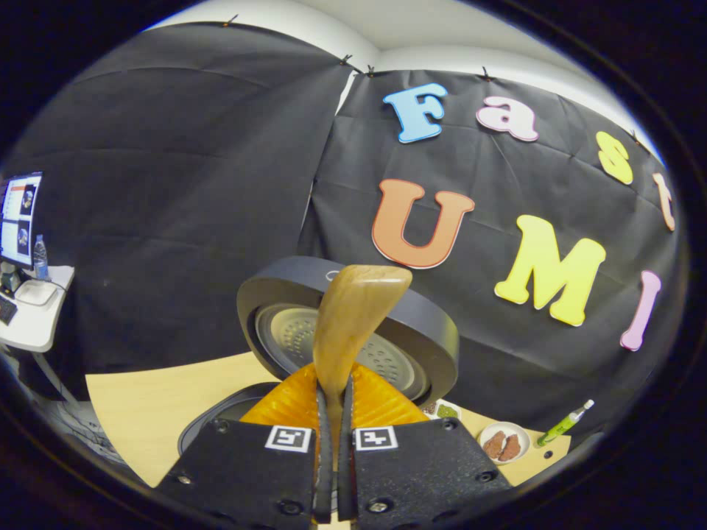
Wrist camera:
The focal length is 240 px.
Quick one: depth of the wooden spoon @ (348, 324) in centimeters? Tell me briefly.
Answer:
9.5 centimeters.
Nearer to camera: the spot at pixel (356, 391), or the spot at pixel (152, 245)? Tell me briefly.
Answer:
The spot at pixel (356, 391), by the look of it.
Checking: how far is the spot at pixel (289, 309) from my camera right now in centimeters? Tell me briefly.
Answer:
About 18.4 centimeters from the camera.
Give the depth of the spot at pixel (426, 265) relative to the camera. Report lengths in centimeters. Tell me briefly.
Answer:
Estimated at 70.2 centimeters.
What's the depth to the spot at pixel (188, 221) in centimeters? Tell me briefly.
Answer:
70.3 centimeters.
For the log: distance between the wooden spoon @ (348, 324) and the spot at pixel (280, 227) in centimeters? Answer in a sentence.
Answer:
The distance is about 87.1 centimeters.
